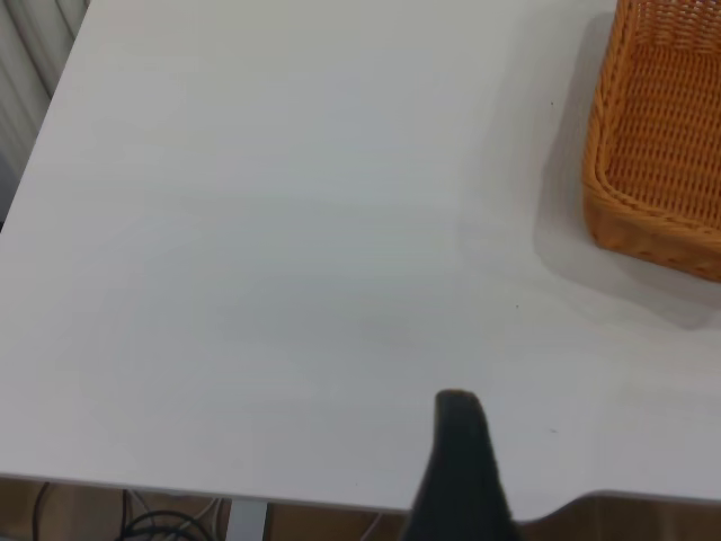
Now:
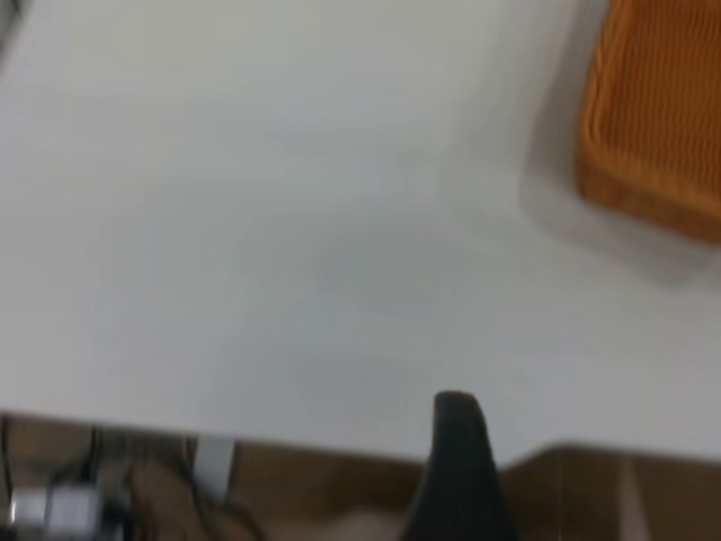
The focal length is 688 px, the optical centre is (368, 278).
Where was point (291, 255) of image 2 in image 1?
[315, 311]
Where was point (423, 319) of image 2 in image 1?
[447, 367]
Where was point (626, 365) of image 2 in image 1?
[653, 404]
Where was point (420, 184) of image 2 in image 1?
[436, 238]
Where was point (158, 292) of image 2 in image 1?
[189, 353]
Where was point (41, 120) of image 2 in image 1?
[75, 198]
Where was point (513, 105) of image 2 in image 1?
[520, 160]
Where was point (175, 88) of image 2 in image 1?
[200, 162]
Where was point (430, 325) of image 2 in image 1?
[455, 372]
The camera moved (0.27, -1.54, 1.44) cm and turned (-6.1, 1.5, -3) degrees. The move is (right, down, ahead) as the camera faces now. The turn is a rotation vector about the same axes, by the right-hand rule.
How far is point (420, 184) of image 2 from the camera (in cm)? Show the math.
Same point in image 1: (436, 238)
Lens distortion: small
Corrected for the turn = (436, 238) rotated by (6.1, -1.5, 3) degrees = (422, 167)
Disparity in y = 167 - 184 = -17 px
Pixels from centre = 167 - 278 = -111 px
Depth = (focal length × move down - pixels from centre × move ahead) / disparity = (688 × (-1.54) - (-111) × 1.44) / (-17) = (-1059.52 - (-159.84)) / (-17) = -899.68 / (-17) = 52.9 cm
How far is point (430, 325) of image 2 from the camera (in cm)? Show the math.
Same point in image 1: (455, 372)
Lens distortion: small
Corrected for the turn = (455, 372) rotated by (6.1, -1.5, 3) degrees = (433, 302)
Disparity in y = 302 - 325 = -23 px
Pixels from centre = 302 - 278 = 24 px
Depth = (focal length × move down - pixels from centre × move ahead) / disparity = (688 × (-1.54) - 24 × 1.44) / (-23) = (-1059.52 - 34.56) / (-23) = -1094.08 / (-23) = 47.6 cm
